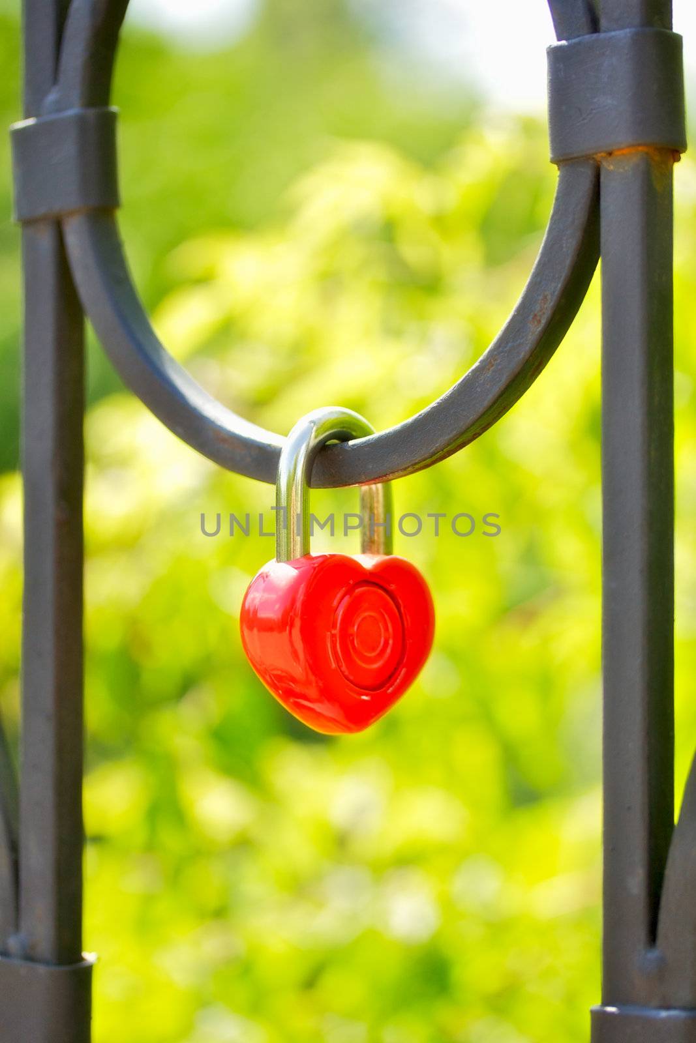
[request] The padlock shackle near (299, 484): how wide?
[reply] ~2.7 centimetres
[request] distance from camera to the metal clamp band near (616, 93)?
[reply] ~36.8 centimetres
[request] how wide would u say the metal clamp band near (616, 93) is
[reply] ~3.1 centimetres
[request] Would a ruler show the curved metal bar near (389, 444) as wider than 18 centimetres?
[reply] nope
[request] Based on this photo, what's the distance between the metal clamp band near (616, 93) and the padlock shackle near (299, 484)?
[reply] ~11.3 centimetres
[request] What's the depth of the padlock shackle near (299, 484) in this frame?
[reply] ~39.4 centimetres
